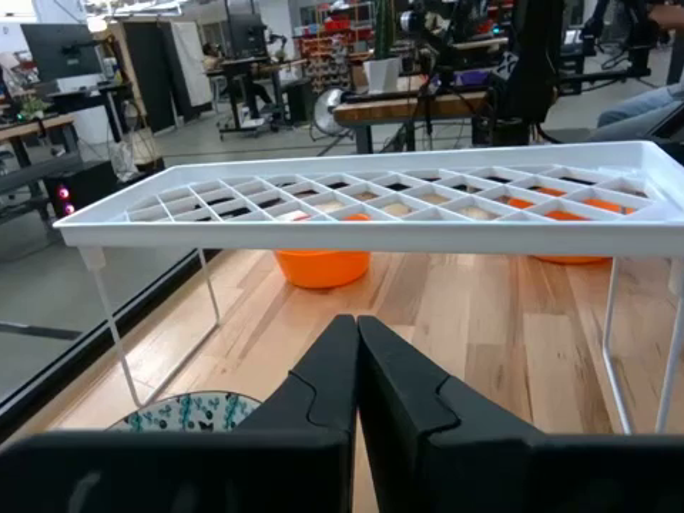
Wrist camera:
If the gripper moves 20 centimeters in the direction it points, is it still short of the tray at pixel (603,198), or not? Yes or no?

No.

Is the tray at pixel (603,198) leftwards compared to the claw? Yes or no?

No.

